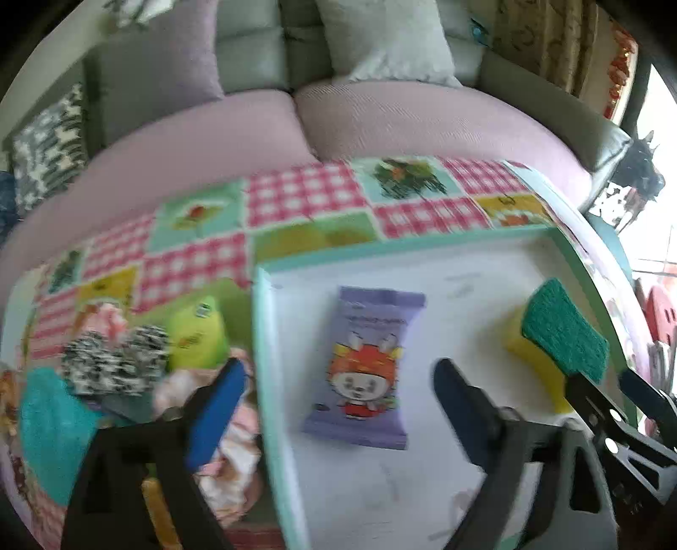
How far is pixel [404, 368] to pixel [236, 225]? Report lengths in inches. 7.8 inches
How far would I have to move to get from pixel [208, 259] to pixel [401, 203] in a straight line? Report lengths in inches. 7.7 inches
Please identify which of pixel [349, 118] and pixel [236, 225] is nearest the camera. Pixel [236, 225]
